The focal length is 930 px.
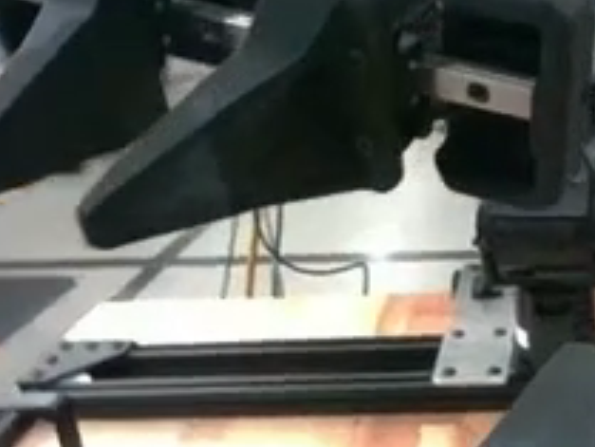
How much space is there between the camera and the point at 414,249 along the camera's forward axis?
2887 mm

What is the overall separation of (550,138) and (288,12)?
6.7 centimetres

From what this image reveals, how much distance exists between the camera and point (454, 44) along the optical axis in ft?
0.729

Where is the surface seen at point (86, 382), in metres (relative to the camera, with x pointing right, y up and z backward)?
(-0.143, -0.113, -0.706)

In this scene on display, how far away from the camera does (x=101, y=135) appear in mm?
255

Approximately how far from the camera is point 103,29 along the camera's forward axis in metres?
0.250

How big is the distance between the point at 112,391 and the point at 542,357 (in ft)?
0.980

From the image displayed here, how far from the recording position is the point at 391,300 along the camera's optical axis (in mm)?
786

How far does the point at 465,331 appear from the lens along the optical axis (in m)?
0.658

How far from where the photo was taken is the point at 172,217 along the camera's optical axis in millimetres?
211

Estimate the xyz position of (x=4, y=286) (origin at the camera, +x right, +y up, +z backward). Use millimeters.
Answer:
(-880, -197, -3165)

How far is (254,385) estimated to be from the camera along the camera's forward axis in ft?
2.169

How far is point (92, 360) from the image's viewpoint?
0.722 m

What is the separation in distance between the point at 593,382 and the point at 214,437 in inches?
22.30

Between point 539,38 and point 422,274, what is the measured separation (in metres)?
2.528

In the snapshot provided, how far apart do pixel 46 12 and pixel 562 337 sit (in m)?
0.427

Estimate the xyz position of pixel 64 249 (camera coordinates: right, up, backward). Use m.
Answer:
(-0.754, -0.088, -3.378)
